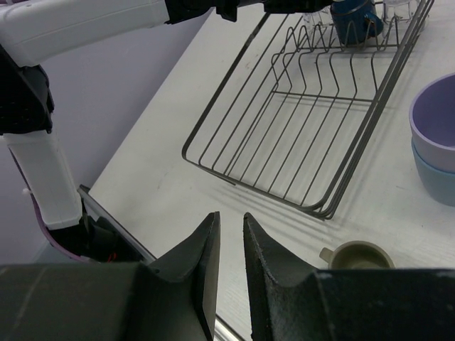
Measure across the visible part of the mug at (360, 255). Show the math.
Actual size ~ 7.3 cm
Opposite edges: (320, 255), (387, 255)
Size in the image = 387 - 320 = 67 px
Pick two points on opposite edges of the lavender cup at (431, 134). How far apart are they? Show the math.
Actual size ~ 7.1 cm
Opposite edges: (431, 82), (431, 165)
Size in the image = 165 - 82 = 83 px
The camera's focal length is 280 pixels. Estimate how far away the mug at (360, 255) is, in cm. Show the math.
Distance = focal length * actual size / size in the image = 280 * 7.3 / 67 = 30.5 cm
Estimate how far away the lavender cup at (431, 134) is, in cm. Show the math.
Distance = focal length * actual size / size in the image = 280 * 7.1 / 83 = 24.0 cm
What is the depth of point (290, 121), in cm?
50.2
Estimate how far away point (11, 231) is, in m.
0.715
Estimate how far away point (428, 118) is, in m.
0.251
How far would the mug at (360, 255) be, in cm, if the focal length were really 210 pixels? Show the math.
Distance = focal length * actual size / size in the image = 210 * 7.3 / 67 = 22.9 cm
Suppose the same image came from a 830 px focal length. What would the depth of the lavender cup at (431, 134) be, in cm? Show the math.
Distance = focal length * actual size / size in the image = 830 * 7.1 / 83 = 71.0 cm
